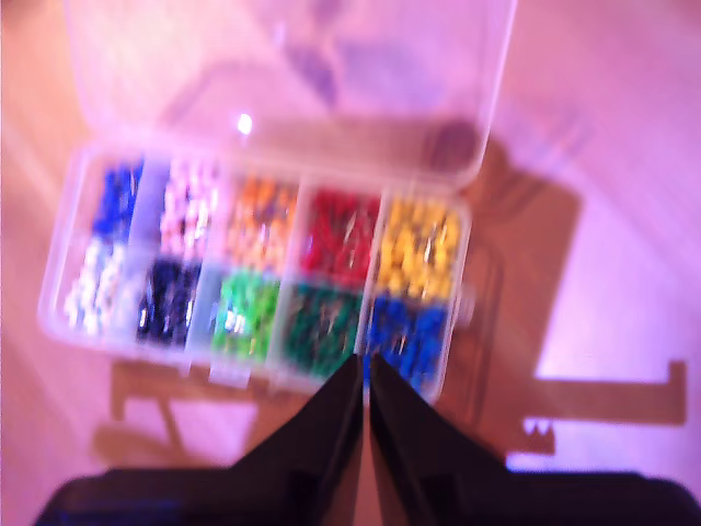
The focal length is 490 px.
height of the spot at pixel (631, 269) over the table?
0.0 cm.
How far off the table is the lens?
16.1 cm.
